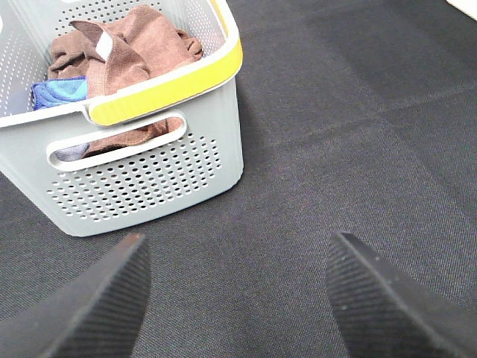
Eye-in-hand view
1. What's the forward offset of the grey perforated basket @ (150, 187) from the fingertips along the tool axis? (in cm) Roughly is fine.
The grey perforated basket @ (150, 187): 25 cm.
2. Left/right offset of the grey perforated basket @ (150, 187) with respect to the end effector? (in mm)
My estimate is 88 mm left.
